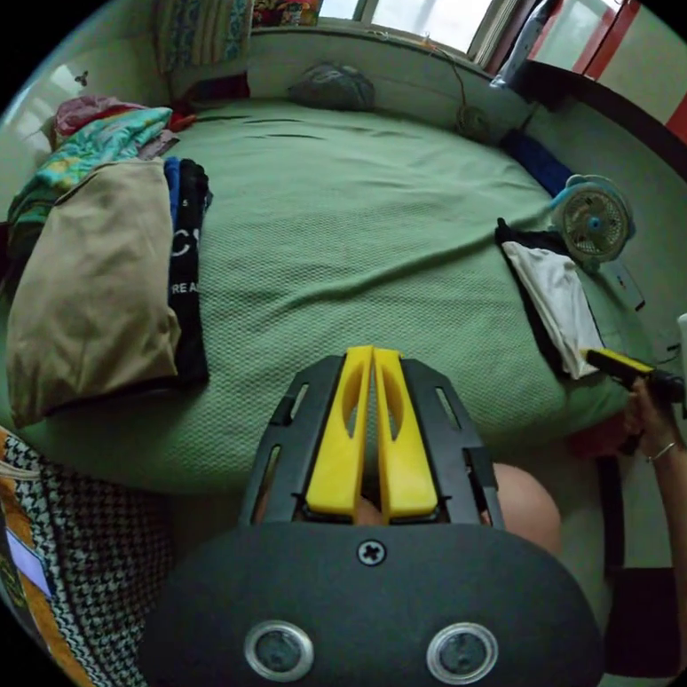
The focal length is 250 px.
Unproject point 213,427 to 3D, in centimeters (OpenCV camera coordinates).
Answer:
(-19.2, 11.7, 32.5)

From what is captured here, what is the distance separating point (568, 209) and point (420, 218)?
2.188ft

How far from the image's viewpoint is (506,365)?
1.325ft

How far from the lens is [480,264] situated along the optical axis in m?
0.519

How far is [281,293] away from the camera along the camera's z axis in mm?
423

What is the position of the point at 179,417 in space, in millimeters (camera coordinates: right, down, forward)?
(-248, 104, 320)

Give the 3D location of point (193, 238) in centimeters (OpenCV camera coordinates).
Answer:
(-24.4, -17.1, 34.9)

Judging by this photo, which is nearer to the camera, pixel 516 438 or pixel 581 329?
pixel 516 438

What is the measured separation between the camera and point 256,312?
0.405 metres

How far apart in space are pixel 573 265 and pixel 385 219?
60.0 centimetres

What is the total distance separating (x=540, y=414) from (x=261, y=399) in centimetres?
51.8

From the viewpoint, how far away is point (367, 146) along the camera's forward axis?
2.553 ft

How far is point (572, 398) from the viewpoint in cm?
40.2

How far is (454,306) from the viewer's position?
45.4cm

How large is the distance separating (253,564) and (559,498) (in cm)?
152.5

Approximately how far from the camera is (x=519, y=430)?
14.90 inches

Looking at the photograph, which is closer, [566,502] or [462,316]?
[462,316]

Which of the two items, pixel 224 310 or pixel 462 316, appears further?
pixel 462 316

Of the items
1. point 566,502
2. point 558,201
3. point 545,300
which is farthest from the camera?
point 566,502

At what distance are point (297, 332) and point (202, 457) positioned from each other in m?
0.241

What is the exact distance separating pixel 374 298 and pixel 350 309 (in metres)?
0.050

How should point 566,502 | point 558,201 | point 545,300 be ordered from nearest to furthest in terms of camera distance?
point 545,300, point 558,201, point 566,502

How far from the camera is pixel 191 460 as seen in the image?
307 millimetres
